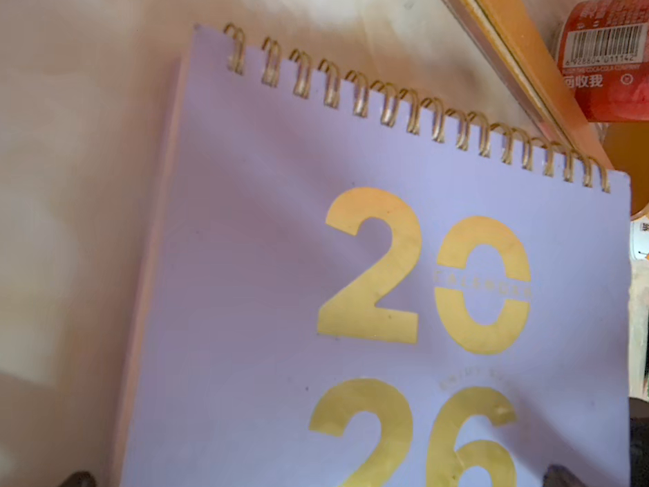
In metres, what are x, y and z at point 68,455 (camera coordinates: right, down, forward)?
(-0.056, 0.043, 0.102)

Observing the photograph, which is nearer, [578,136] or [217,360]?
[217,360]

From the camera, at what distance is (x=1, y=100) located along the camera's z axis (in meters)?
0.09

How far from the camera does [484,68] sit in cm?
22.6

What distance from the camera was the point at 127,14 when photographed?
9.9 centimetres

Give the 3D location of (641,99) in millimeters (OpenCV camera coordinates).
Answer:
(166, -71, 246)

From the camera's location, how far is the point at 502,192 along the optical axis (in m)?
0.13

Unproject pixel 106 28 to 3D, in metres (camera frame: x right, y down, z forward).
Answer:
(-0.047, -0.043, 0.096)

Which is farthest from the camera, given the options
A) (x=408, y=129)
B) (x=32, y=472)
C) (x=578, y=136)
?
(x=578, y=136)

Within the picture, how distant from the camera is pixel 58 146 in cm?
9.3

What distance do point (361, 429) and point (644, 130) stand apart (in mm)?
359

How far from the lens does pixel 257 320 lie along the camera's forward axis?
0.10 metres

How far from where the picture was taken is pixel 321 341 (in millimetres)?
110

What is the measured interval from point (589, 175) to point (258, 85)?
104 millimetres

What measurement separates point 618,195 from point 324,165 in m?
0.10

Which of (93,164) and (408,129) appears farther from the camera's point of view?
(408,129)

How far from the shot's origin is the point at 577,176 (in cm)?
14.0

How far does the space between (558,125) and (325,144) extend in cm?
18.4

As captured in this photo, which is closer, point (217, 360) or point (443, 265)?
point (217, 360)

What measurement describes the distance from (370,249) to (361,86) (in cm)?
3.8

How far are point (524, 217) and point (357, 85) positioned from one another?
0.196ft

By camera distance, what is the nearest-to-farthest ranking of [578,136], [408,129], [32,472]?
[32,472] < [408,129] < [578,136]

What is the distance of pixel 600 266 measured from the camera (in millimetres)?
142
